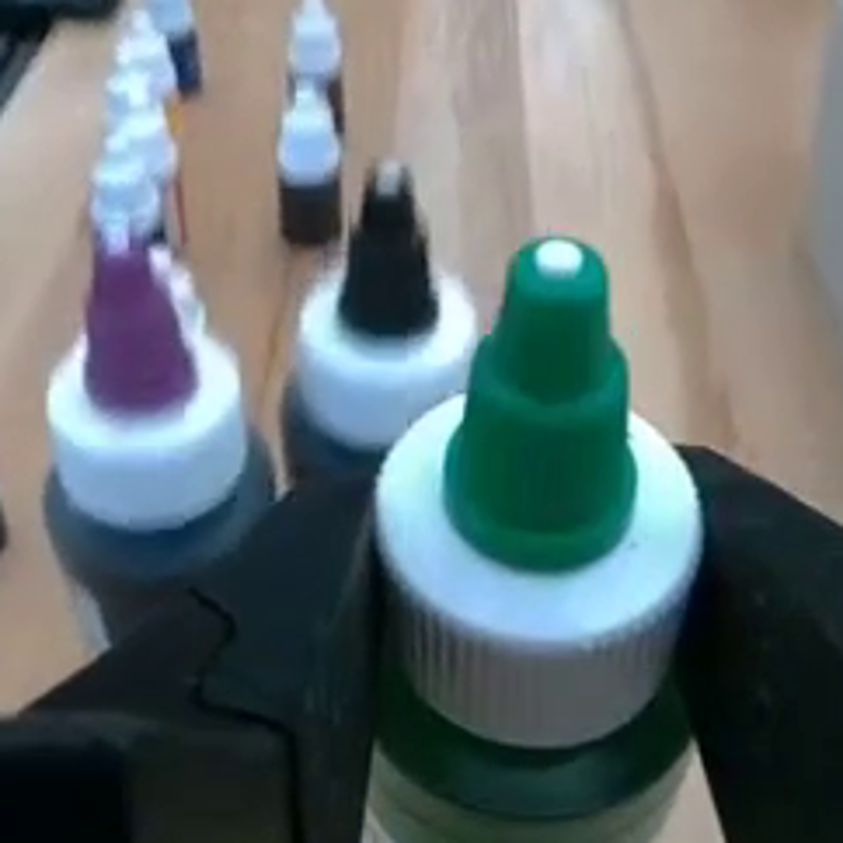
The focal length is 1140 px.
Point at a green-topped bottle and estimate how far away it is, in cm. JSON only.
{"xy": [531, 555], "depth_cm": 8.8}
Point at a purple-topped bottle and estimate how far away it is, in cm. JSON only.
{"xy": [141, 381], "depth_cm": 15.2}
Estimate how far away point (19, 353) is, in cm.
30.4
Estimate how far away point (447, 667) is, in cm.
9.0
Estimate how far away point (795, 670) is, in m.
0.076
